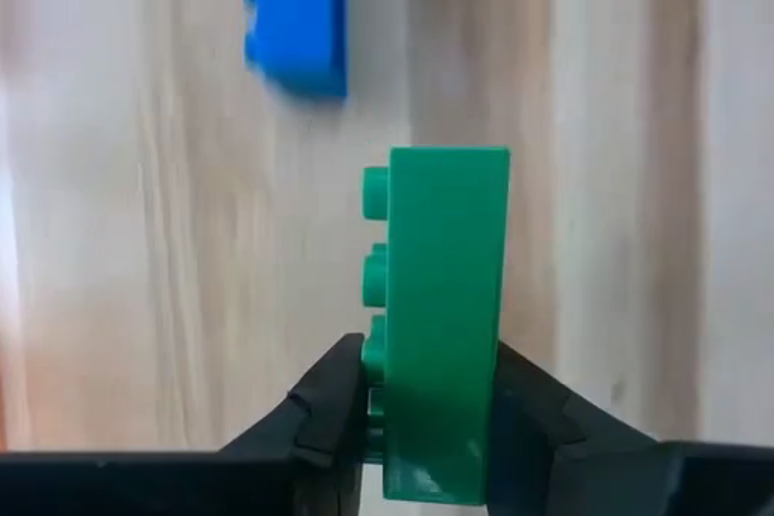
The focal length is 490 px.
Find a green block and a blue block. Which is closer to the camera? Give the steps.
Green block: pixel (438, 195), depth ≈ 7.6 cm
Blue block: pixel (296, 42), depth ≈ 12.4 cm
Depths: 7.6 < 12.4
Closer to the camera: green block
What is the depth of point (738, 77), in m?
0.147
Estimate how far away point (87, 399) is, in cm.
17.0
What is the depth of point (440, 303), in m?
0.079
